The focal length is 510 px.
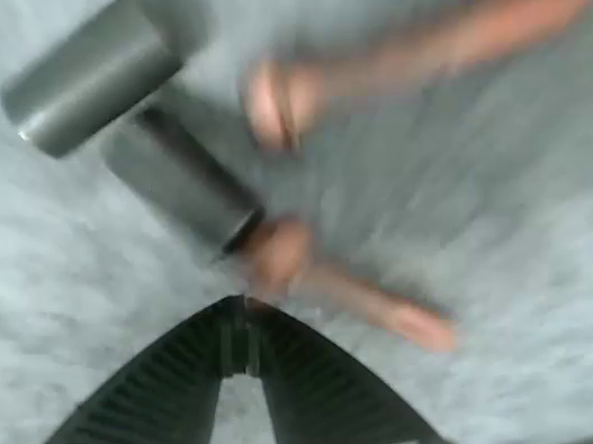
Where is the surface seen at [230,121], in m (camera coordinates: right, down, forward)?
(-0.013, -0.020, 0.100)

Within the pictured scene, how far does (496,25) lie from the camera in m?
0.09

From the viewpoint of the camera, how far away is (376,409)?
89mm

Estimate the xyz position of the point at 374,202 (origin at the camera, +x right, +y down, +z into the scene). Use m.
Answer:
(0.017, -0.004, 0.110)

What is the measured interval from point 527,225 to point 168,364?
0.267ft

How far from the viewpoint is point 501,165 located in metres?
0.11

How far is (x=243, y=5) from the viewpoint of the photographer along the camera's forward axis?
0.289 ft

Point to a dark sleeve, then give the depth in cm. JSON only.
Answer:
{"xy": [182, 182], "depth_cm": 10.2}

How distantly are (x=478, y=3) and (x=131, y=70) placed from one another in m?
0.06

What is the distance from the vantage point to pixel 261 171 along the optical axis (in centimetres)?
10.6

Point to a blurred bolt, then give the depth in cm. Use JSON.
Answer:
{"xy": [436, 36], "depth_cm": 9.1}

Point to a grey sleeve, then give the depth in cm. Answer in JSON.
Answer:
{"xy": [88, 59], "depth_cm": 9.1}

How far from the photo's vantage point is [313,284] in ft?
0.40

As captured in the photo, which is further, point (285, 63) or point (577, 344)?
point (577, 344)

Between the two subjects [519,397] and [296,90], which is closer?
[296,90]

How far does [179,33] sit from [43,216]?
52 mm

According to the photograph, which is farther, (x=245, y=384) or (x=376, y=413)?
(x=245, y=384)

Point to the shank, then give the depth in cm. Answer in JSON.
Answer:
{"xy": [362, 299], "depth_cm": 12.4}

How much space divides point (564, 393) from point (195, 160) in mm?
116

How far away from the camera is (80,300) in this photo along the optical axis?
124 mm

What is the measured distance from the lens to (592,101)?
0.324ft
